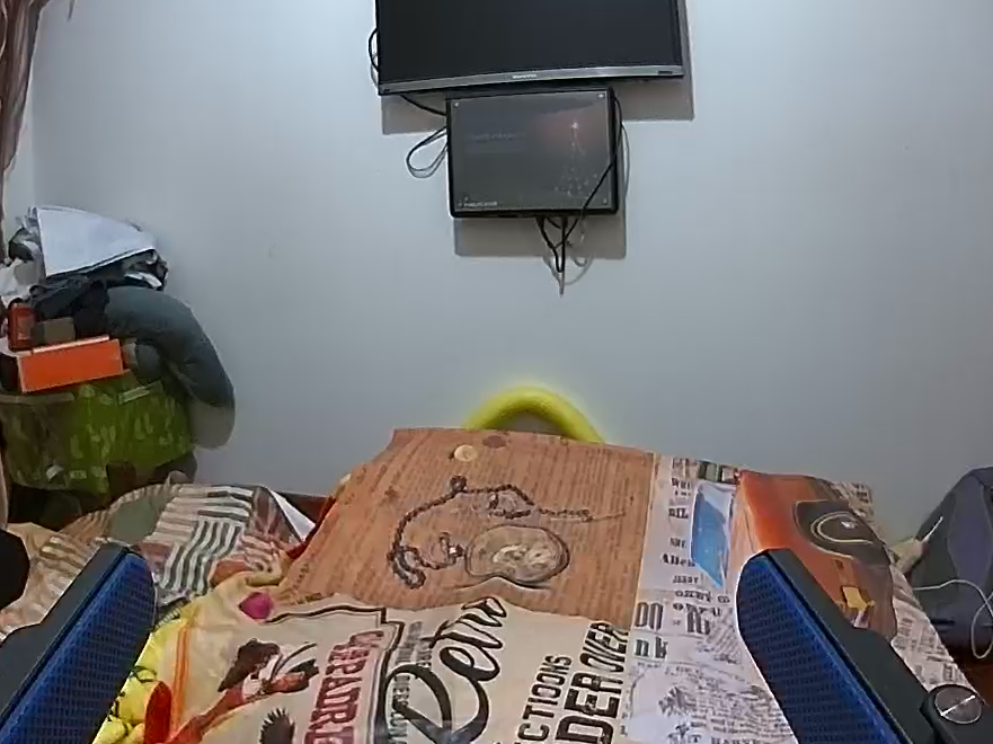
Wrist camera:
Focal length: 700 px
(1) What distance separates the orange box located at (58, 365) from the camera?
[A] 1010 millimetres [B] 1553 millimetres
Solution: [B]
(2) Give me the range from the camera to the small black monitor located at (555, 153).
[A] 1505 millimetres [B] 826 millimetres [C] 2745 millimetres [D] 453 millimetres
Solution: [A]
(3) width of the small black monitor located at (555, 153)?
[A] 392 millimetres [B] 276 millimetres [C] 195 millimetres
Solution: [A]
